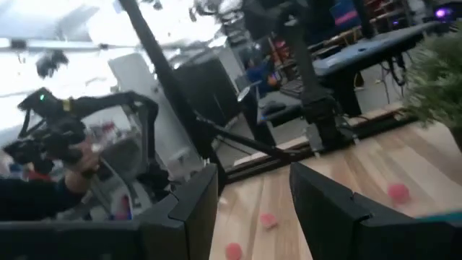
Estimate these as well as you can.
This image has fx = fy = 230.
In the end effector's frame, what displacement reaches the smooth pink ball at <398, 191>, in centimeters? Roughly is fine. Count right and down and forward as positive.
[27, 17, 23]
